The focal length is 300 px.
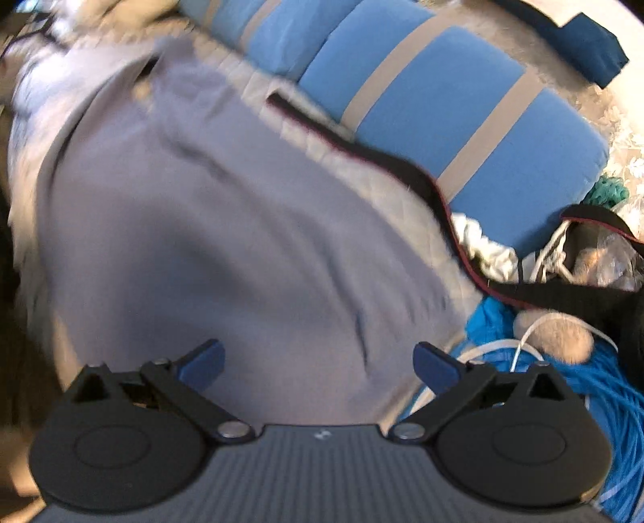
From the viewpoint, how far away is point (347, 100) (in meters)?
0.524

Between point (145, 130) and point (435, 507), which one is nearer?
point (435, 507)

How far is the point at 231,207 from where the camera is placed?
0.296m

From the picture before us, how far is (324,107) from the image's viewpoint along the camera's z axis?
56.0cm

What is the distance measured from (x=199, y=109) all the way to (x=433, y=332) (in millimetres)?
490

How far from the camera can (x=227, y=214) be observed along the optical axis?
0.289m

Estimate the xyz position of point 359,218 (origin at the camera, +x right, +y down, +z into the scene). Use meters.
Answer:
(0.054, -0.074, 0.402)

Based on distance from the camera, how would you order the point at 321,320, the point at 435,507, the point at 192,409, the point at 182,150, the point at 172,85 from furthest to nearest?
the point at 172,85, the point at 182,150, the point at 321,320, the point at 192,409, the point at 435,507

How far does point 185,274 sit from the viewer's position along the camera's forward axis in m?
0.244

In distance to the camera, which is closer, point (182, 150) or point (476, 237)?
point (182, 150)

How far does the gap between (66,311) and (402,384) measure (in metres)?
0.329

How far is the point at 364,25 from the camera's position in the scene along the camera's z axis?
46.7 cm

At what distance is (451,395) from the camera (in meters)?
0.069

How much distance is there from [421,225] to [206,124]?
37.3cm

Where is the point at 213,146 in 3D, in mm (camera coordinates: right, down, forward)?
(-132, -157, 333)

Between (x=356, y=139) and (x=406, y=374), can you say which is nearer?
(x=406, y=374)

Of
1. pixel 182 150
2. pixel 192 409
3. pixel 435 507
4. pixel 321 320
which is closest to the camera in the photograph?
pixel 435 507

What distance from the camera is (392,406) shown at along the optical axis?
0.870 feet

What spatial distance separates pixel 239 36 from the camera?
594mm

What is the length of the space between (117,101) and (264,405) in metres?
0.463

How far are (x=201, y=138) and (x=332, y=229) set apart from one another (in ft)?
0.683

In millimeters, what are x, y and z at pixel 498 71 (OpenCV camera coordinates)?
(321, -363, 377)

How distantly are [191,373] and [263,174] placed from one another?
1.119ft
